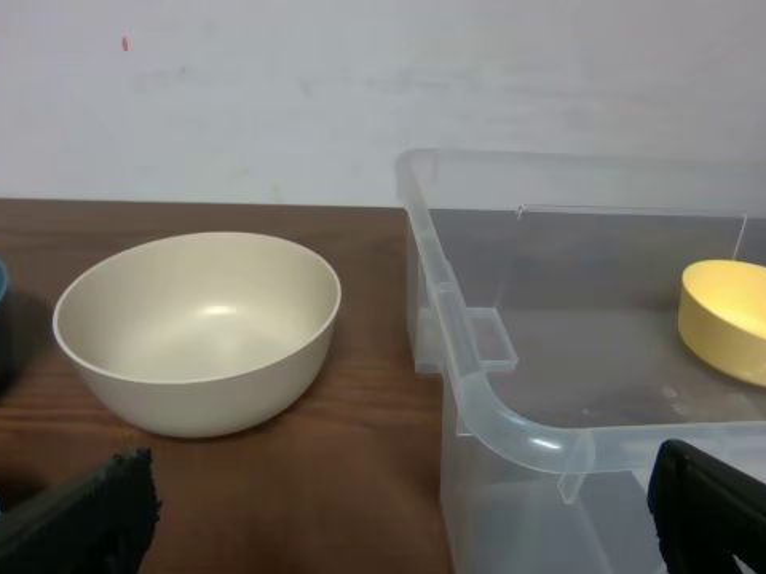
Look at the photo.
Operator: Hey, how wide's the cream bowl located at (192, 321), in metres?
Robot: 0.142 m.
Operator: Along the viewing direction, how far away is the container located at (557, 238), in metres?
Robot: 0.391 m.
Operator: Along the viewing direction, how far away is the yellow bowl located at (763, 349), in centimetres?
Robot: 32.9 cm.
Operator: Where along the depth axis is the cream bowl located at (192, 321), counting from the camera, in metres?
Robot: 0.373 m.
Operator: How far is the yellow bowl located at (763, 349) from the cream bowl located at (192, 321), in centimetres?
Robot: 38.5 cm.
